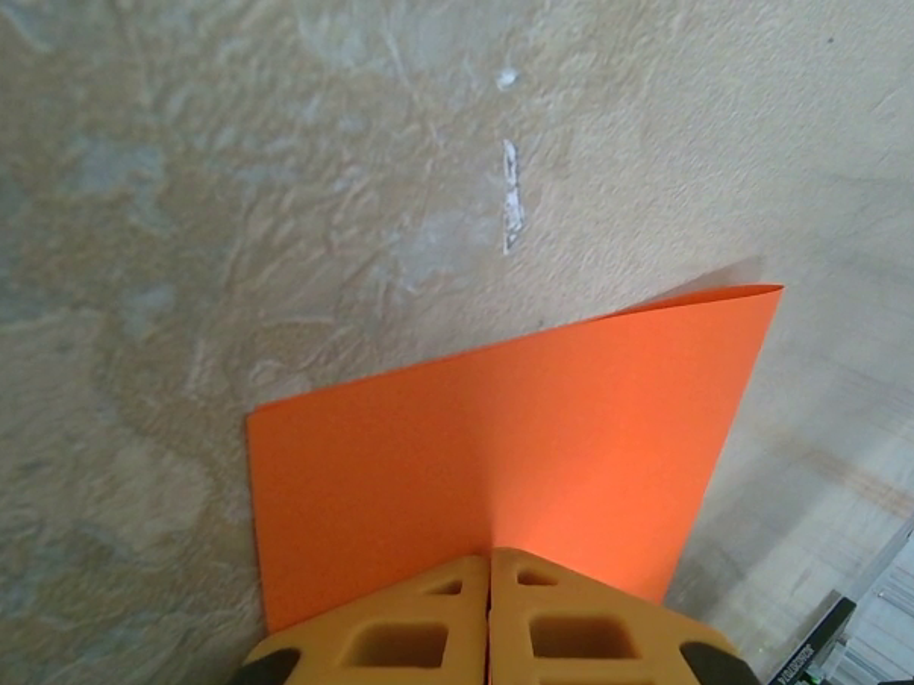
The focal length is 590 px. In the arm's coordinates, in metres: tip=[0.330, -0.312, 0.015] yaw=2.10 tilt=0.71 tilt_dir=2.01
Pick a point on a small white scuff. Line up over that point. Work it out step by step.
Small white scuff: pixel (513, 196)
Going straight down, the gripper lands at: (484, 575)
Offset right in the picture ≈ 0.002 m
Offset up in the picture ≈ 0.060 m
Picture right, in the arm's axes = (cos(yaw), sin(yaw)) = (cos(2.10), sin(2.10)) = (-0.505, 0.863)
Picture up, in the arm's axes = (-sin(yaw), cos(yaw)) = (-0.863, -0.505)
Move = offset right × picture right + offset up × picture up = 0.002 × (-0.505, 0.863) + 0.060 × (-0.863, -0.505) = (-0.053, -0.029) m
New position = tip + move = (0.330, -0.312) + (-0.053, -0.029) = (0.277, -0.341) m
Distance to move = √((-0.053)² + (-0.029)²) = 0.060 m
Lined up before the move (within 0.02 m)? 0.060 ≥ 0.02, so no
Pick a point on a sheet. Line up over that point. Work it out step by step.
Sheet: pixel (516, 425)
Going straight down, the gripper lands at: (484, 575)
Offset right in the picture ≈ 0.004 m
Offset up in the picture ≈ 0.029 m
Picture right, in the arm's axes = (cos(yaw), sin(yaw)) = (cos(2.10), sin(2.10)) = (-0.505, 0.863)
Picture up, in the arm's axes = (-sin(yaw), cos(yaw)) = (-0.863, -0.505)
Move = offset right × picture right + offset up × picture up = 0.004 × (-0.505, 0.863) + 0.029 × (-0.863, -0.505) = (-0.027, -0.011) m
New position = tip + move = (0.330, -0.312) + (-0.027, -0.011) = (0.303, -0.323) m
Distance to move = √((-0.027)² + (-0.011)²) = 0.029 m
Lined up before the move (within 0.02 m)? 0.029 ≥ 0.02, so no
